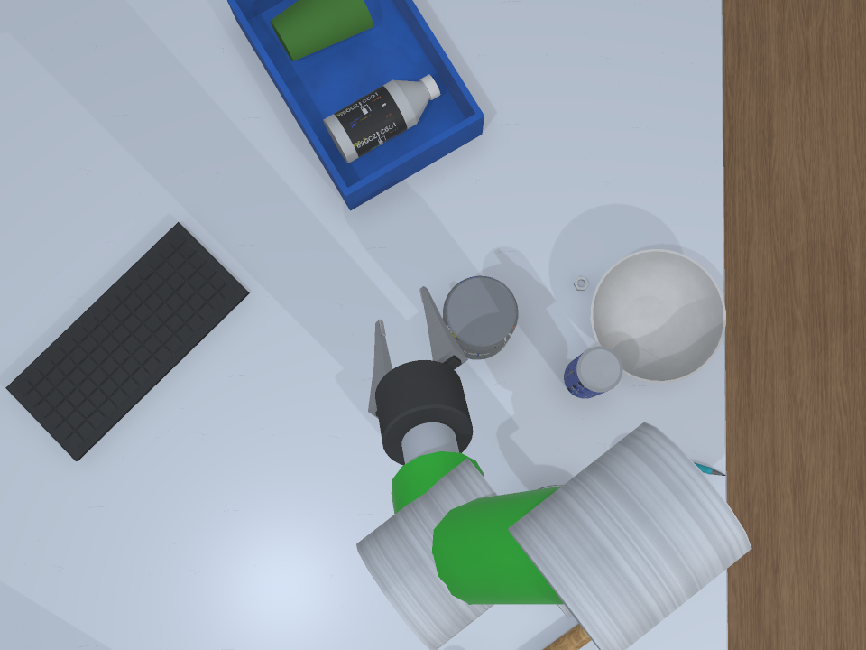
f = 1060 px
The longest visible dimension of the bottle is 15 cm.
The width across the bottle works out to 6 cm.
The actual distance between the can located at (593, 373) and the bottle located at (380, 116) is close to 42 cm.
